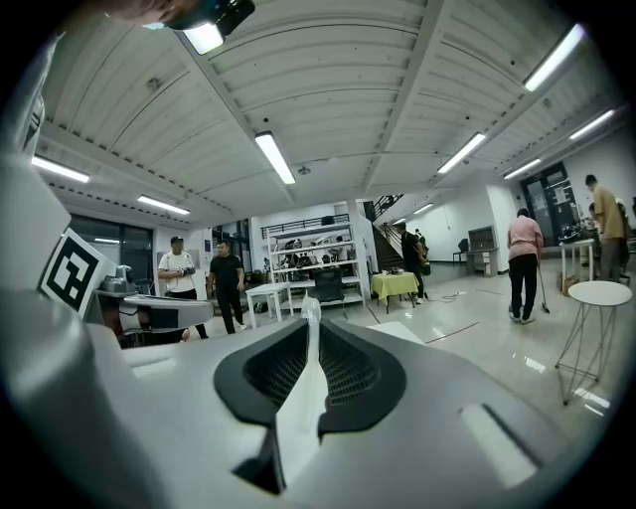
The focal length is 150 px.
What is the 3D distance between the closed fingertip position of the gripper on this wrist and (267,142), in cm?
196.3

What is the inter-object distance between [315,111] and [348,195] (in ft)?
8.178

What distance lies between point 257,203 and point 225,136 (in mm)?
2434

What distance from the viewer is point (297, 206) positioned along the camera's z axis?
4.012 meters

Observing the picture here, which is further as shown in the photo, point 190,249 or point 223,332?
point 190,249

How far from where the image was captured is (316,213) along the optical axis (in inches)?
226.64

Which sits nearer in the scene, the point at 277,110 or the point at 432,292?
the point at 277,110

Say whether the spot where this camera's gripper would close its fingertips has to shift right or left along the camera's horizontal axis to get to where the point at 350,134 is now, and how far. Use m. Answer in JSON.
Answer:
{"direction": "right", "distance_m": 0.516}

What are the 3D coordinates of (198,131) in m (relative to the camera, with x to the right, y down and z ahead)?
(-1.516, -1.494, 1.311)

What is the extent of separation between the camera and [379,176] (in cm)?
326.9

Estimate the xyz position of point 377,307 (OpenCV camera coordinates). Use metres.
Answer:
(1.221, 1.202, 2.801)

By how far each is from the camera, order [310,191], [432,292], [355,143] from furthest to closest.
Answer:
[310,191]
[432,292]
[355,143]

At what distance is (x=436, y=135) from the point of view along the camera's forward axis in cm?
179.0

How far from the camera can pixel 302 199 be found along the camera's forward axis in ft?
13.063

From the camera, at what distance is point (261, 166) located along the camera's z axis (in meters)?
2.422

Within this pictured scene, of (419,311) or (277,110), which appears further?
(419,311)

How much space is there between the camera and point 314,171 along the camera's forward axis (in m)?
2.859

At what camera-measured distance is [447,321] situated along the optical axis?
162.4 centimetres

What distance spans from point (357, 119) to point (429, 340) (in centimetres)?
299.8

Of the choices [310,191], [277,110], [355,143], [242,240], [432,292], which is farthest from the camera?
[242,240]

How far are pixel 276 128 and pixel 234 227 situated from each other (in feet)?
14.558

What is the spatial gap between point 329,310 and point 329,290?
802 mm

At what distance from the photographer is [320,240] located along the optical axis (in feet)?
11.004

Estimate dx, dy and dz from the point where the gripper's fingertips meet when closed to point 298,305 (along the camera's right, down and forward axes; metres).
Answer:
(-0.407, 1.243, 3.141)

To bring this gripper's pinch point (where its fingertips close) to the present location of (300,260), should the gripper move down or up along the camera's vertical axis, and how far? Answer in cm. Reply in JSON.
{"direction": "down", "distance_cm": 22.9}

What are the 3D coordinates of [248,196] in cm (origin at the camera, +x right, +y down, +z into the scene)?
(-170.0, -130.5, 345.2)

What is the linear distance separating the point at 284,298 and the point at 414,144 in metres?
4.430
